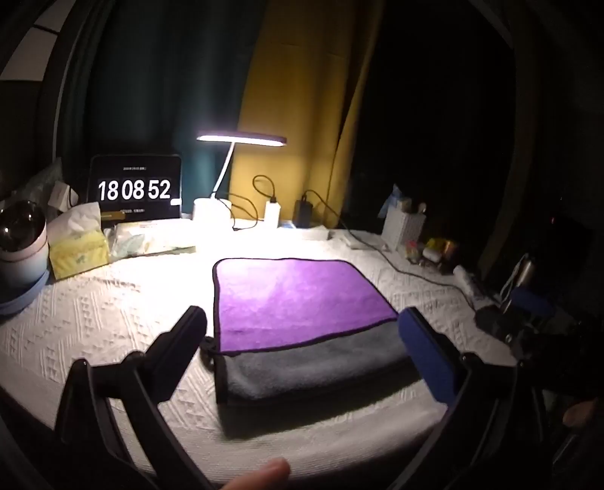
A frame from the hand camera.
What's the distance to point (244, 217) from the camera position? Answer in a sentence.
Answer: The image puts point (244, 217) at a depth of 62.6 cm.
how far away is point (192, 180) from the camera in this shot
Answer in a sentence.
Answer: From the viewpoint of this photo, point (192, 180) is 52.5 cm away.
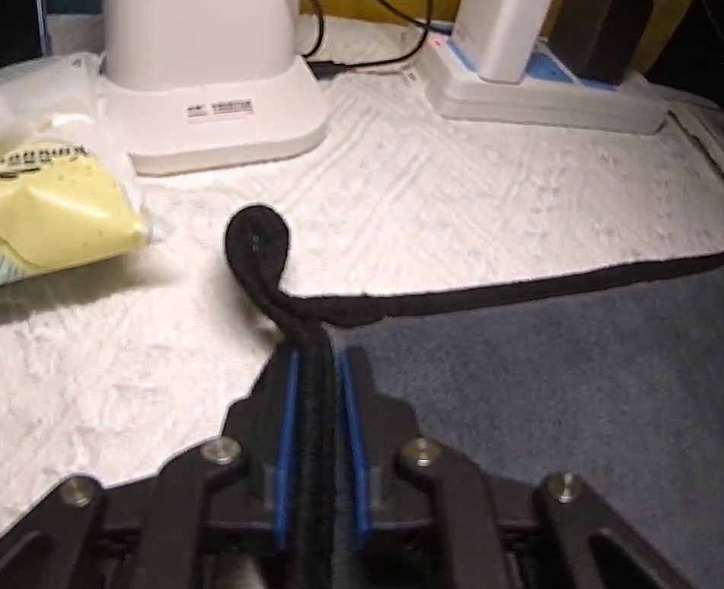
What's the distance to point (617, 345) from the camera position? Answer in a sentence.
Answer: The image puts point (617, 345) at a depth of 15.3 cm.
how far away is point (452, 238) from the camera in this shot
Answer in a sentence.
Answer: From the viewpoint of this photo, point (452, 238) is 17.6 cm away.
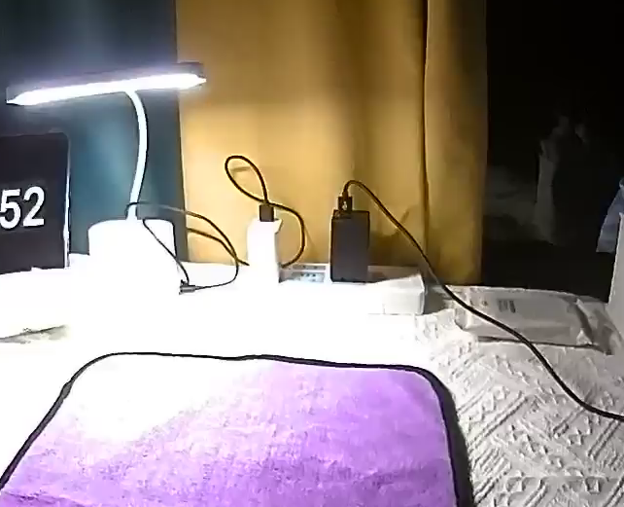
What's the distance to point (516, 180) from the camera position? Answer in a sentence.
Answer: The image puts point (516, 180) at a depth of 61.9 cm.
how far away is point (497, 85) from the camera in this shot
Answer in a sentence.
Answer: From the viewpoint of this photo, point (497, 85) is 58.7 cm away.
